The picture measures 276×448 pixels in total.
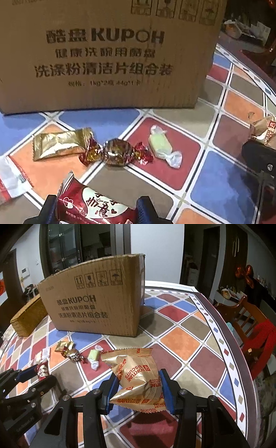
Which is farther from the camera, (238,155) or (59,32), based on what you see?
(238,155)

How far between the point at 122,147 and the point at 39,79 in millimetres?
103

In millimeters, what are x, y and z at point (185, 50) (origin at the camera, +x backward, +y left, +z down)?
(-196, -48, -61)

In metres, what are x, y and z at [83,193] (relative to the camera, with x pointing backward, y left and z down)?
(-0.104, 0.029, 0.044)

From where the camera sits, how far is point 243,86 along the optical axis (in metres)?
0.344

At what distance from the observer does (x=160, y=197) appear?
15.9cm

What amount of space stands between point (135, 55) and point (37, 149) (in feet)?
0.412

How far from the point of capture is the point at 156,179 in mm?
172

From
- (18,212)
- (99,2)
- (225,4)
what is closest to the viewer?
(18,212)

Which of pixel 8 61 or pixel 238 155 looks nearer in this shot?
pixel 8 61

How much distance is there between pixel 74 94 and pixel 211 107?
177 millimetres

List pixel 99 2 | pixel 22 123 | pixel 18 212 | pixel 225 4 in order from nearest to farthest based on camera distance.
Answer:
pixel 18 212
pixel 99 2
pixel 225 4
pixel 22 123

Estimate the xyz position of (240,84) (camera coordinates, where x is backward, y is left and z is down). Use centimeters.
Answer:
(-34.4, -18.5, -5.5)

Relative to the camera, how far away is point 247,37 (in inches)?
79.95

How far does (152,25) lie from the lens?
0.569ft

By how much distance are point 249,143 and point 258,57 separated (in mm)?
697

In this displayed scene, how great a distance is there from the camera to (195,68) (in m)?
0.213

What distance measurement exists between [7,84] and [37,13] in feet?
0.263

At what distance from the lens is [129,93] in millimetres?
221

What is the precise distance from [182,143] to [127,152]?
68 millimetres

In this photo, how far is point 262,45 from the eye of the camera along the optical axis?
212.8cm

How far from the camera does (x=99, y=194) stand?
0.106m

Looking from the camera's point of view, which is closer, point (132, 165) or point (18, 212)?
point (18, 212)
